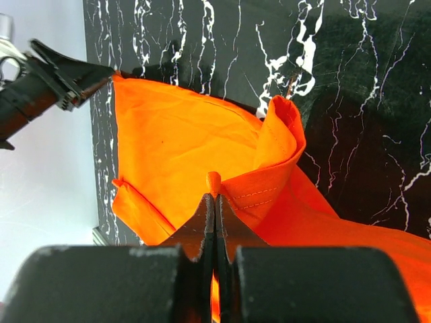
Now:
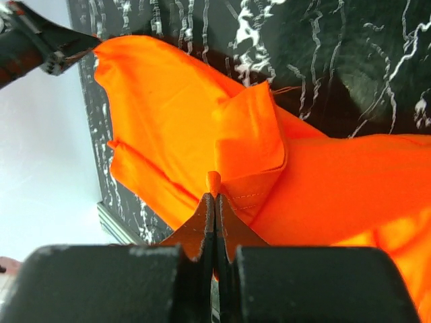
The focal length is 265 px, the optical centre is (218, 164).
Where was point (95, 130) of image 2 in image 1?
[100, 160]
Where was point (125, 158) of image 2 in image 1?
[128, 198]
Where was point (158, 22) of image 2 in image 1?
[177, 80]
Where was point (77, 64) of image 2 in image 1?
[90, 99]
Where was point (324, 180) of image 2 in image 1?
hidden
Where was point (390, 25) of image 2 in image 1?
[408, 142]
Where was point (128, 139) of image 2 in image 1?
[133, 181]
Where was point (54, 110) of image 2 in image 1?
[60, 138]
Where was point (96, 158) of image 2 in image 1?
[97, 187]
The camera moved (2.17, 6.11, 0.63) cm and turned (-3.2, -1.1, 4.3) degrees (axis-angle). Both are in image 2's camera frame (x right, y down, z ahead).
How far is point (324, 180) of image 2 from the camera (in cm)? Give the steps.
Match in image 1: hidden, so can't triangulate
Depth ≈ 19.0 cm
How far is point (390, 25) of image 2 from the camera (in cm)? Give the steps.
Match in image 1: (408, 142)
Lens distortion: small
With the camera's turn undone = (408, 142) rotated by (3.2, 1.1, -4.3) degrees = (415, 112)
Disparity in y = 112 − 25 = 87 px
Pixels from centre = 112 − 164 = -52 px
Depth = (focal length × move down − pixels from centre × move ahead) ÷ disparity = (265 × 6.11 − (-52) × 0.63) ÷ 87 = (1619.15 − (-32.76)) ÷ 87 = 1651.91 ÷ 87 = 19.0 cm
